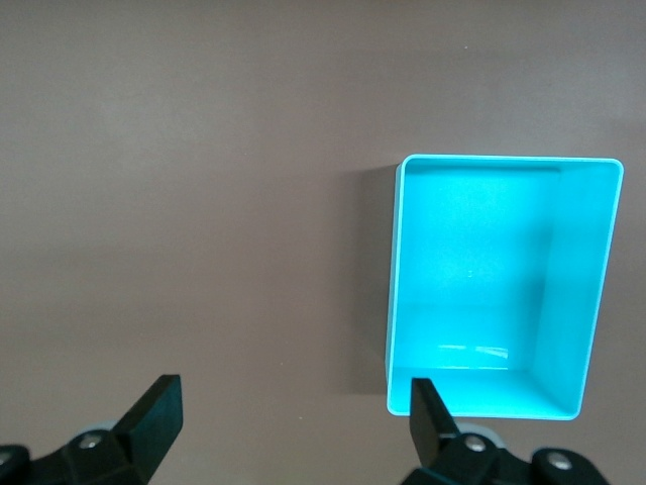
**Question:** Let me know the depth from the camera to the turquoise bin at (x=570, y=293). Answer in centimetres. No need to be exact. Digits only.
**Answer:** 50

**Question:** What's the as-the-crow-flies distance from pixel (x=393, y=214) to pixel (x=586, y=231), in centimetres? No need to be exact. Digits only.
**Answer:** 24

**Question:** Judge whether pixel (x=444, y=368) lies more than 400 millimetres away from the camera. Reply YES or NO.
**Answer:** YES.

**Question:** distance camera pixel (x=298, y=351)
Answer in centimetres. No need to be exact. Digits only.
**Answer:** 58

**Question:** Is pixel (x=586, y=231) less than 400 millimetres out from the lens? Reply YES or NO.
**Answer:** NO.

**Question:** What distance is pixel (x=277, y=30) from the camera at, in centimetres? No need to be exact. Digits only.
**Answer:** 49

